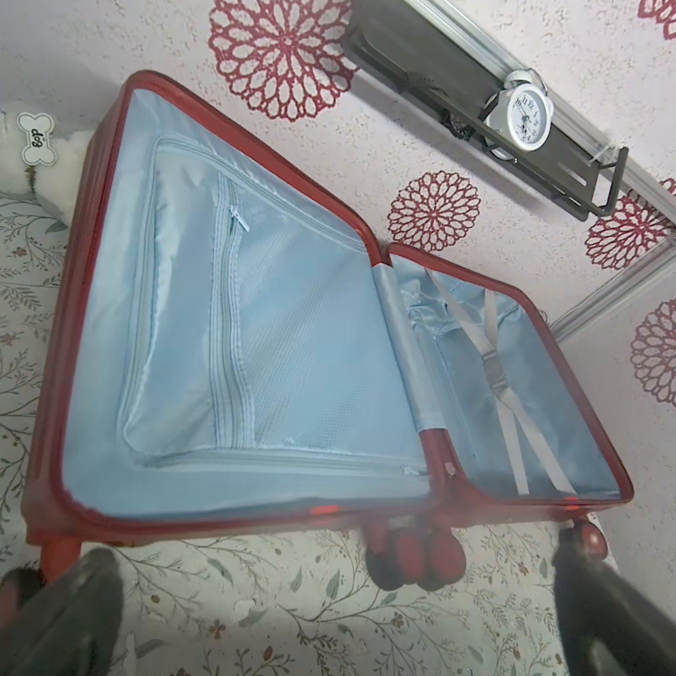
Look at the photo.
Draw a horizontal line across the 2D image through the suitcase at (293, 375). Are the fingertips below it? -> yes
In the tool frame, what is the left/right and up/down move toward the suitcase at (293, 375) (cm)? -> left: 5.7 cm, down: 17.4 cm
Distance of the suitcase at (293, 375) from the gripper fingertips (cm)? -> 37.1 cm
